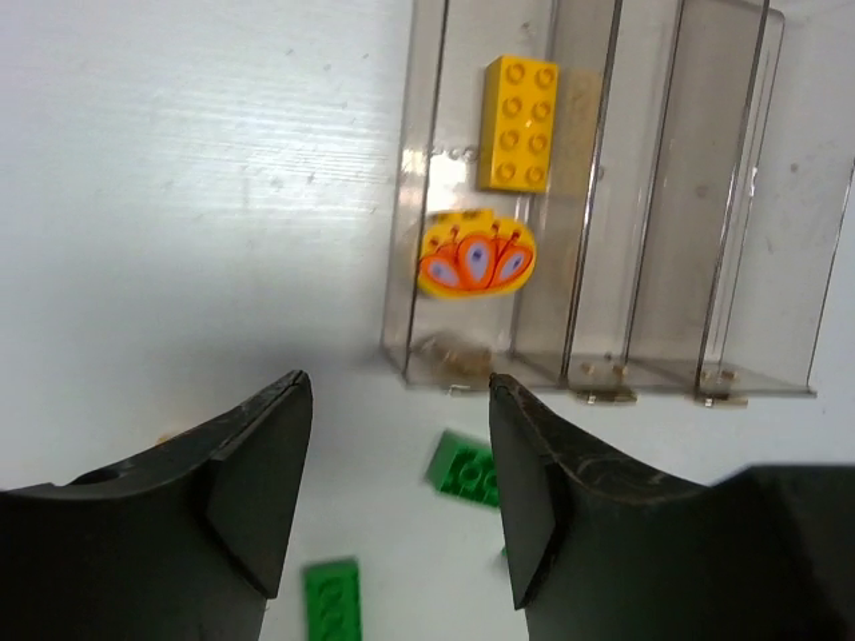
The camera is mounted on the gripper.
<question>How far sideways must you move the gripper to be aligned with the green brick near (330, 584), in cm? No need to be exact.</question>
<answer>left: 4 cm</answer>
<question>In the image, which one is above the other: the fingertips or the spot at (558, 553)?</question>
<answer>the fingertips</answer>
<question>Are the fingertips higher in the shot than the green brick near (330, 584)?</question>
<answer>yes</answer>
